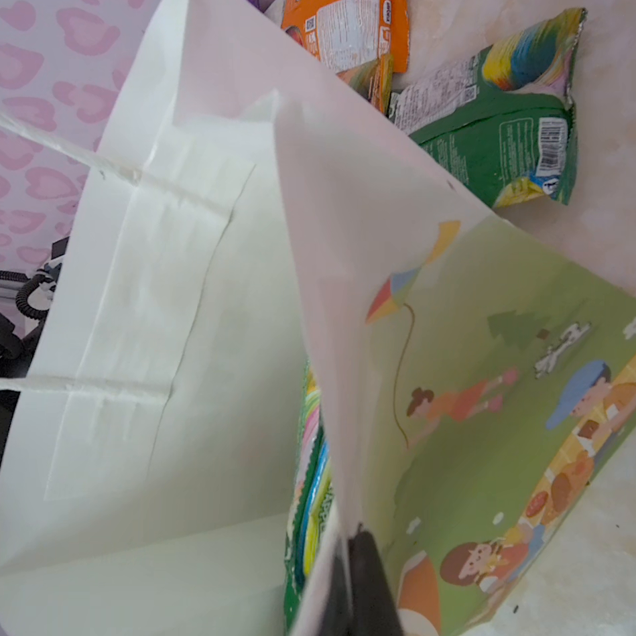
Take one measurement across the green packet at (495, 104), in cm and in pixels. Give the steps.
Physical span: about 14.3 cm
Opposite edges: (391, 98), (574, 110)
Span in the image = sqrt((574 - 391)^2 + (110 - 98)^2) = 183 px
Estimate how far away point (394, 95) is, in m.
0.39
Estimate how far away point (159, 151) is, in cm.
15.5
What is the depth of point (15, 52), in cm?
54.3
